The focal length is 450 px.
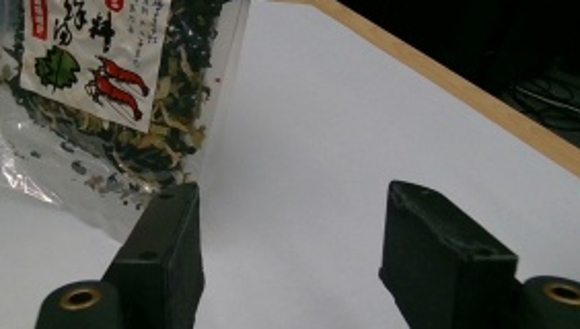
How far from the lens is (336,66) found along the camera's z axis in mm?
517

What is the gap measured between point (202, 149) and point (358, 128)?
0.675ft

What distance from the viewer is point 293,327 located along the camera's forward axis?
0.269 metres

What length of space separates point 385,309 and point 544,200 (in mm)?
189

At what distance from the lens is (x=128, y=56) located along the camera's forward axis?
0.262 metres

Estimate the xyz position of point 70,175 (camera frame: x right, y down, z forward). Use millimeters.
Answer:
(-160, 8, 314)

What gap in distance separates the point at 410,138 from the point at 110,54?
0.911 feet

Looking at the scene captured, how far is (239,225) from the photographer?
1.068 ft

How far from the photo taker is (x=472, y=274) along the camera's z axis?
2.79 inches

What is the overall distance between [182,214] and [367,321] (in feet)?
0.734

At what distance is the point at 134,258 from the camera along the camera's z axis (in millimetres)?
70

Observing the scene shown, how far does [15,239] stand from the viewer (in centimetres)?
29.2

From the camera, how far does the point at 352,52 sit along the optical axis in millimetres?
547

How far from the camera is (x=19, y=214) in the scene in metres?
0.307

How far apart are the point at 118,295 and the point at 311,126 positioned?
36.8 centimetres

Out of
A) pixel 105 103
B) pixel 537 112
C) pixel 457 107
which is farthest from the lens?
pixel 537 112

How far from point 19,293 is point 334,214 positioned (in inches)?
8.73

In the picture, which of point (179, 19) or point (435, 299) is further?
point (179, 19)

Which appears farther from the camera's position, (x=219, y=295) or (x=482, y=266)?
(x=219, y=295)

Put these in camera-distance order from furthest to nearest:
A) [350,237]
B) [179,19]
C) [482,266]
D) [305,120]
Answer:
[305,120] > [350,237] > [179,19] > [482,266]

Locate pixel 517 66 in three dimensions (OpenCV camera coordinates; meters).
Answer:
(0.852, -0.366, 1.770)

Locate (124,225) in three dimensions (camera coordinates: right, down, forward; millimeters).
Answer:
(-117, 43, 307)

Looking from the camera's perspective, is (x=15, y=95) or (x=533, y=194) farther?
(x=533, y=194)
